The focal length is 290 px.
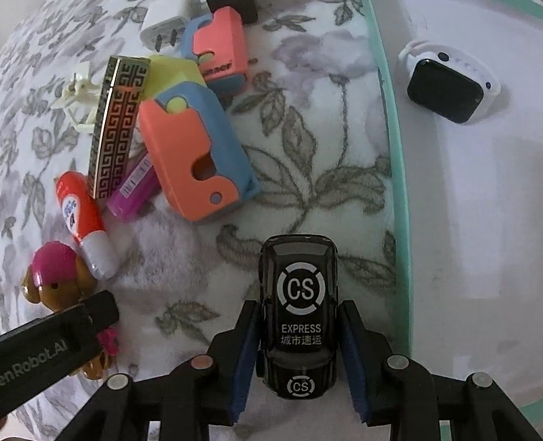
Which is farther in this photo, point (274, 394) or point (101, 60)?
point (101, 60)

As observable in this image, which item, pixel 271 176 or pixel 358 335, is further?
pixel 271 176

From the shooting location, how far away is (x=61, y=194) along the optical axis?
0.143 m

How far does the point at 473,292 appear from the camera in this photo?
0.103 meters

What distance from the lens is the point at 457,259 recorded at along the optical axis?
4.25 inches

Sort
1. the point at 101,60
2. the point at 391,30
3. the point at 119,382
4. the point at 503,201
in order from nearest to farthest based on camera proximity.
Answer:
1. the point at 119,382
2. the point at 503,201
3. the point at 391,30
4. the point at 101,60

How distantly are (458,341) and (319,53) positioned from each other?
0.563 ft

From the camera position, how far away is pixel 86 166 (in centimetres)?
16.8

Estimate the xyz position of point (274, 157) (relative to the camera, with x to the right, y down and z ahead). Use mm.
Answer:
(1, -31, 139)

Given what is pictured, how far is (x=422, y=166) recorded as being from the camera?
0.120m

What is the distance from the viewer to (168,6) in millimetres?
157

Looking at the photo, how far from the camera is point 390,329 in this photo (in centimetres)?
11.1

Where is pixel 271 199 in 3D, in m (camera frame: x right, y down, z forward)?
(0.000, -0.010, 0.134)

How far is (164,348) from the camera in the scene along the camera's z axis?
5.08 inches

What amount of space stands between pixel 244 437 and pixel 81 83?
0.217m

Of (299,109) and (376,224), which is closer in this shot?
(376,224)

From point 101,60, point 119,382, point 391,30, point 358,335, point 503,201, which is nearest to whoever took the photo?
point 119,382

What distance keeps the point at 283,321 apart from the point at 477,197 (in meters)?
0.106

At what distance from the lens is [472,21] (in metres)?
0.131

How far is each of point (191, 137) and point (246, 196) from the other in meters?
0.037

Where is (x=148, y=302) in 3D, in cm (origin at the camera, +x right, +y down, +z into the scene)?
(-6.5, 4.2, 13.6)

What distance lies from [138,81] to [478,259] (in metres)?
0.186

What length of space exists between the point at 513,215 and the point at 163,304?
0.183 m
